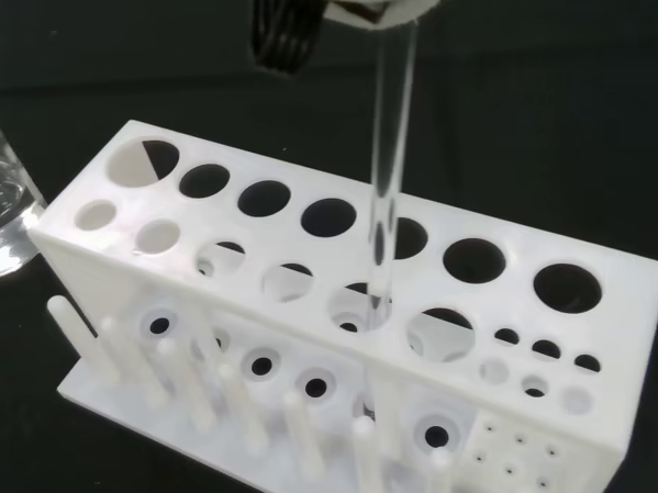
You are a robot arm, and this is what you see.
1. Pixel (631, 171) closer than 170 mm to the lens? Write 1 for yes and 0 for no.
0
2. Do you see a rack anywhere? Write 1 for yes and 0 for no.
1
